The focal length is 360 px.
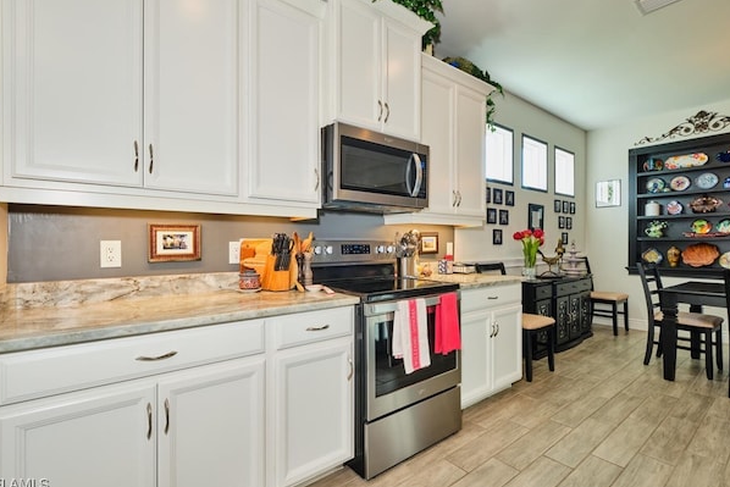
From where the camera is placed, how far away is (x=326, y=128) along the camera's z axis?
2021mm

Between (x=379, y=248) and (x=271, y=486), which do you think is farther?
(x=379, y=248)

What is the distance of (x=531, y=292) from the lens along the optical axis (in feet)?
11.8

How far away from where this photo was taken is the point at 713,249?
451 centimetres

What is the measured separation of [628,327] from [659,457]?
3.36 m

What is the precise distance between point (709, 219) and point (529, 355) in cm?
350

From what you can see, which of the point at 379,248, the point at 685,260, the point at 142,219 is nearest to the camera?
the point at 142,219

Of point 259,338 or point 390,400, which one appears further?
point 390,400

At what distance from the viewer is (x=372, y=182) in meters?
2.12

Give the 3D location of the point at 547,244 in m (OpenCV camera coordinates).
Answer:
(2.40, 0.01, 4.85)

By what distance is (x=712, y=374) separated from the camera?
3.17m

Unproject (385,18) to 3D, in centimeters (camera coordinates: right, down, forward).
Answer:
(12, -138, 221)

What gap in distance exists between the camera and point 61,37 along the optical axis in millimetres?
1319

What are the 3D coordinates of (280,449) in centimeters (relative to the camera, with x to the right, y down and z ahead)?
(-37, 90, 158)

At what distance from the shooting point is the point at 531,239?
3.97m

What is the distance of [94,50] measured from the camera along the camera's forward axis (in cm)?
138

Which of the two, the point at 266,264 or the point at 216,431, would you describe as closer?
the point at 216,431

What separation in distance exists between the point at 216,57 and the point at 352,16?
0.86 metres

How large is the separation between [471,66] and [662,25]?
1.45 m

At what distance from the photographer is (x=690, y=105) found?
4524mm

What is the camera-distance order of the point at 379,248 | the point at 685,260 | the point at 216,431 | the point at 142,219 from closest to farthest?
the point at 216,431
the point at 142,219
the point at 379,248
the point at 685,260

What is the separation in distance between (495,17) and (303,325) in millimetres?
2649

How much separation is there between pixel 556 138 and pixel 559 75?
55.1 inches
